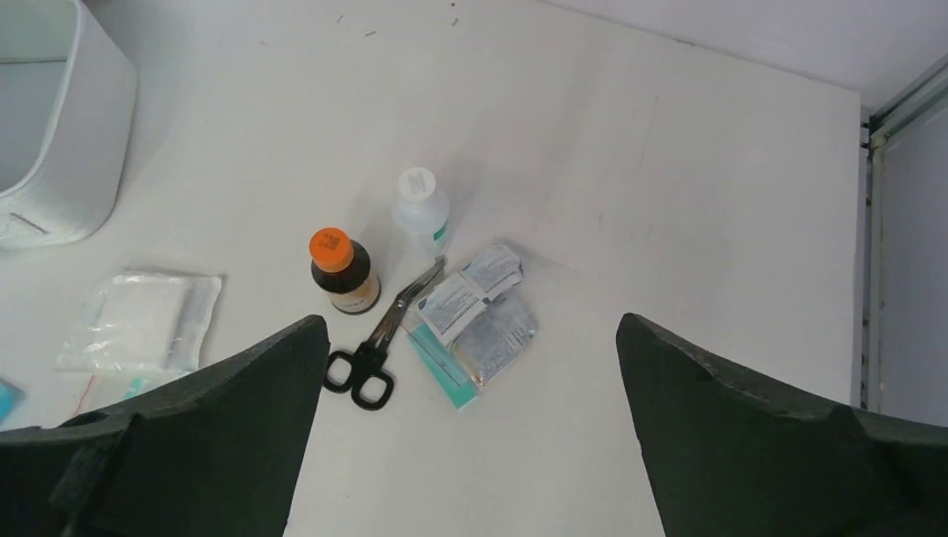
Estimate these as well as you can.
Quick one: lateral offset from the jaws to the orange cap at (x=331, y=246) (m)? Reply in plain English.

The left-right offset of the orange cap at (x=331, y=246) with respect to the end effector is 0.099 m to the left.

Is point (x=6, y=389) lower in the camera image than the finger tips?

Yes.

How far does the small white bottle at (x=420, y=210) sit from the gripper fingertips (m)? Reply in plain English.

Measured at the fingertips, my distance to the small white bottle at (x=420, y=210) is 0.226 m.

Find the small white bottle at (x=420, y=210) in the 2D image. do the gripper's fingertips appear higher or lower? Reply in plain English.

The gripper's fingertips are lower in the 2D image.

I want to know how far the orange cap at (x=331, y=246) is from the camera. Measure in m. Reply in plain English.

The z-distance from the camera to the orange cap at (x=331, y=246) is 0.333 m.

